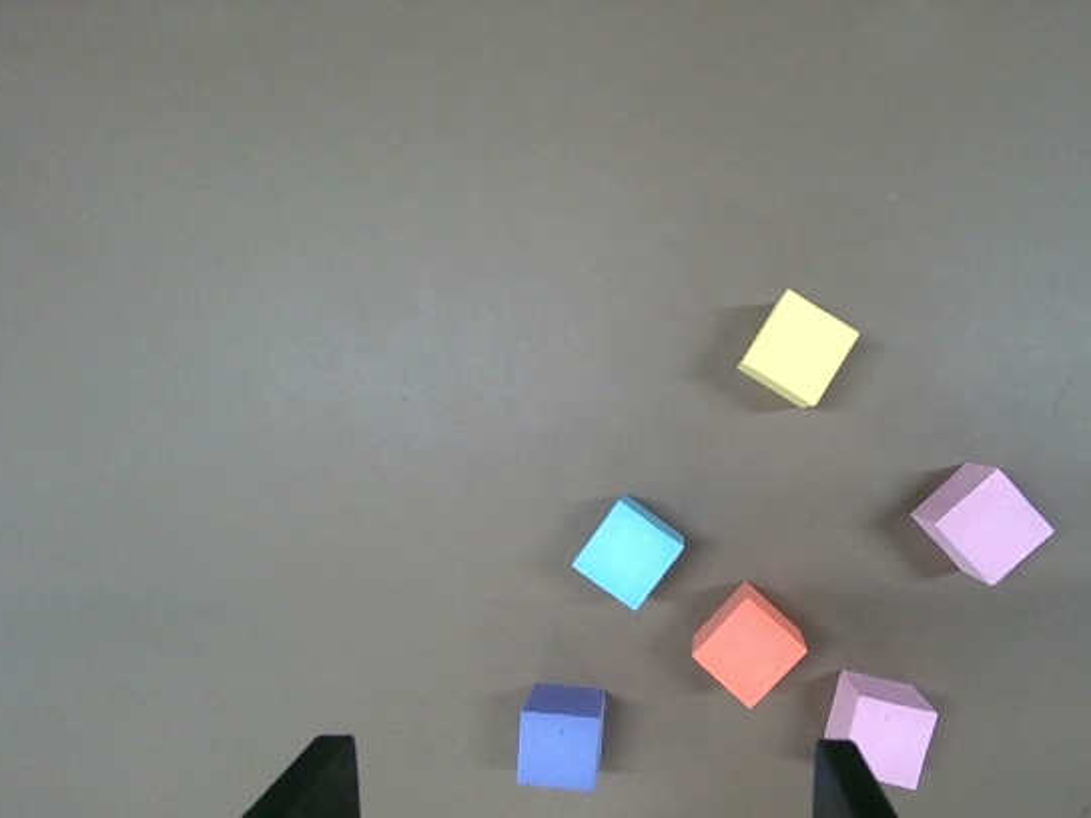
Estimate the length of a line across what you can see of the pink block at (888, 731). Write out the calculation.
Real size ~ 7.6 cm
Endpoints: (828, 716), (929, 742)
Size in pixels = sqrt((929 - 828)**2 + (742 - 716)**2) = 104 px
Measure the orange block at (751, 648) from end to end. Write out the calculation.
Real size ~ 6.7 cm
Endpoints: (714, 613), (781, 677)
Size in pixels = sqrt((781 - 714)**2 + (677 - 613)**2) = 93 px
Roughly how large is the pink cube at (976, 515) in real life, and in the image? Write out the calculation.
Real size ~ 8.0 cm
Endpoints: (945, 481), (1019, 562)
Size in pixels = sqrt((1019 - 945)**2 + (562 - 481)**2) = 110 px
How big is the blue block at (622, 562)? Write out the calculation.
Real size ~ 6.4 cm
Endpoints: (604, 588), (655, 518)
Size in pixels = sqrt((655 - 604)**2 + (588 - 518)**2) = 87 px
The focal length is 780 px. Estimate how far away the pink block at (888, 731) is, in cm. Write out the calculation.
Depth = focal length * real size / size in pixels = 780 * 7.6 / 104 = 57.0 cm
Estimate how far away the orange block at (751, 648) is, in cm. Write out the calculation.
Depth = focal length * real size / size in pixels = 780 * 6.7 / 93 = 56.2 cm
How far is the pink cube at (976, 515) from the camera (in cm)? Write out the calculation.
Depth = focal length * real size / size in pixels = 780 * 8.0 / 110 = 56.7 cm
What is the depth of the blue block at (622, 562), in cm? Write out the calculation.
Depth = focal length * real size / size in pixels = 780 * 6.4 / 87 = 57.4 cm
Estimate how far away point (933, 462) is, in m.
0.614
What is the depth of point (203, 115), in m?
0.616
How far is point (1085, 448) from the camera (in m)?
0.607
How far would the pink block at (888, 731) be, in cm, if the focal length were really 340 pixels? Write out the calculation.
Depth = focal length * real size / size in pixels = 340 * 7.6 / 104 = 24.8 cm
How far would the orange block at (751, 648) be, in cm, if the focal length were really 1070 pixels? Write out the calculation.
Depth = focal length * real size / size in pixels = 1070 * 6.7 / 93 = 77.1 cm
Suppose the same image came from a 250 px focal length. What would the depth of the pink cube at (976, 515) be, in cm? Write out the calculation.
Depth = focal length * real size / size in pixels = 250 * 8.0 / 110 = 18.2 cm
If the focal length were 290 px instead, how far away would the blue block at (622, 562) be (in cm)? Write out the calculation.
Depth = focal length * real size / size in pixels = 290 * 6.4 / 87 = 21.3 cm
